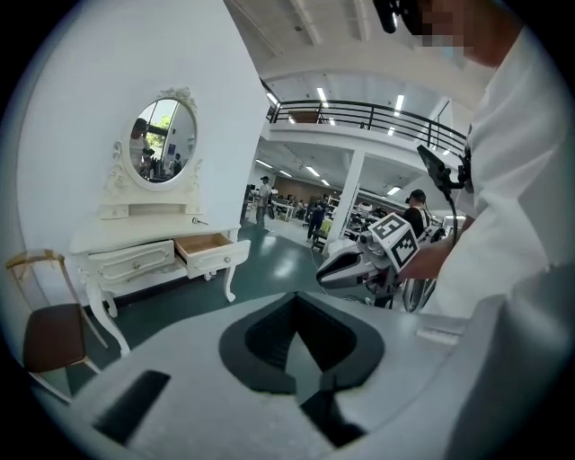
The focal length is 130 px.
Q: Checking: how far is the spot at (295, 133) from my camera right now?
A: 134.6 inches
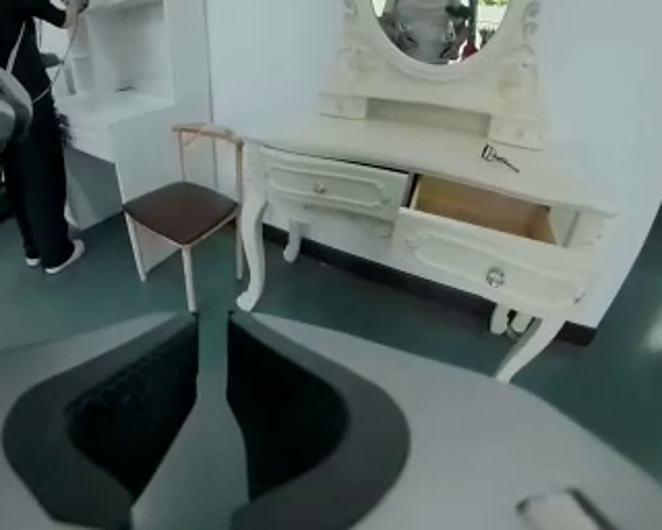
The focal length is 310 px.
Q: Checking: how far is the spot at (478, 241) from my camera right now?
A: 24.5 inches
